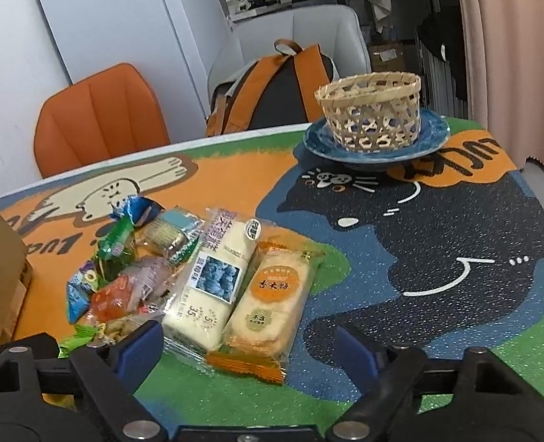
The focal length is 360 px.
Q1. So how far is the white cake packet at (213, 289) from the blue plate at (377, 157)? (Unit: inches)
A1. About 7.4 inches

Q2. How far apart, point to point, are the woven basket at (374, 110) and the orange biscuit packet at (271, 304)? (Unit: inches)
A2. About 8.1 inches

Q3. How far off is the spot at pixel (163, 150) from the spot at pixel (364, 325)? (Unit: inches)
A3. About 18.6 inches

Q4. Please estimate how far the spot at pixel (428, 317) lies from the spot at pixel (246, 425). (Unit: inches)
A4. About 5.0 inches

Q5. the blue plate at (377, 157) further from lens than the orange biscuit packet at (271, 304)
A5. Yes

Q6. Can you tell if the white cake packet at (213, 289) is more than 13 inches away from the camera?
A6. No

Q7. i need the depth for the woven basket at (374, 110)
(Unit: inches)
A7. About 12.3 inches

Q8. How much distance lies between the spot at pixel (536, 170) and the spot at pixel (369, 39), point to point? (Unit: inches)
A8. About 70.0 inches

